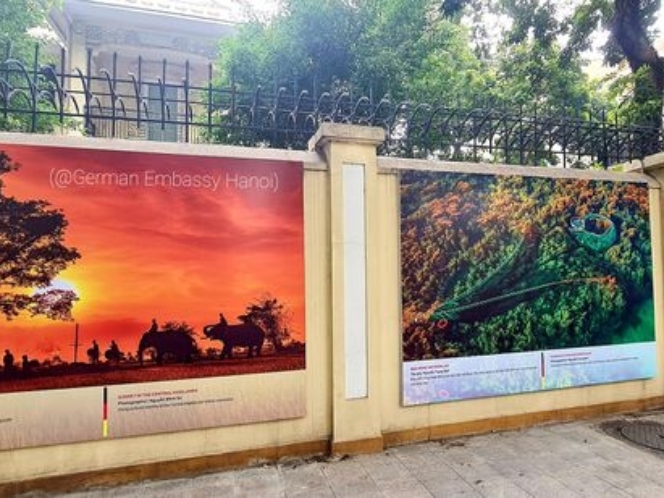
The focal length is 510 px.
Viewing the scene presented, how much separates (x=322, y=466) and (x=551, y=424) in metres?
2.35

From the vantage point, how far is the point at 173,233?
12.9ft

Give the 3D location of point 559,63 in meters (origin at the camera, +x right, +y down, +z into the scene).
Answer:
(5.19, -4.21, 11.48)

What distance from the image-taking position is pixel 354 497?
3532 millimetres

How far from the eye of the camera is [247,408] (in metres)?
4.04

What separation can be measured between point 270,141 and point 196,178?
4.82ft

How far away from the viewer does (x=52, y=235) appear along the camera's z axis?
370 cm

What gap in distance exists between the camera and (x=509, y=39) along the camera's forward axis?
37.7 ft

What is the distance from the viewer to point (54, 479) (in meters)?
3.69

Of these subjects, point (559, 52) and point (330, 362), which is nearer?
point (330, 362)

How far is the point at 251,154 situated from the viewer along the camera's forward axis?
13.6 feet

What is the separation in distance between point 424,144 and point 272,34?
4.66m

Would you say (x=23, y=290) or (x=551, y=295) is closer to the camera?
(x=23, y=290)

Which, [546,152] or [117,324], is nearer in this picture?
[117,324]

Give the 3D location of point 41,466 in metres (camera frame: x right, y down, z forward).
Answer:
(-2.04, 1.53, 3.68)

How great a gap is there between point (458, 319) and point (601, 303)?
1671mm

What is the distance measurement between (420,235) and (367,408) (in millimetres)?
1555

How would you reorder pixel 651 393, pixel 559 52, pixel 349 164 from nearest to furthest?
pixel 349 164, pixel 651 393, pixel 559 52

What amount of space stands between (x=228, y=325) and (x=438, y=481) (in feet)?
6.43

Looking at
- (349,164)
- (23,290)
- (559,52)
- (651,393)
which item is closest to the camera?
(23,290)

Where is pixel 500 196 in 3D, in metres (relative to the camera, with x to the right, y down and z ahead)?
(1.60, -0.50, 4.80)

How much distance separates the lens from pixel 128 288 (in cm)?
384

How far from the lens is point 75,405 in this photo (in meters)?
3.73
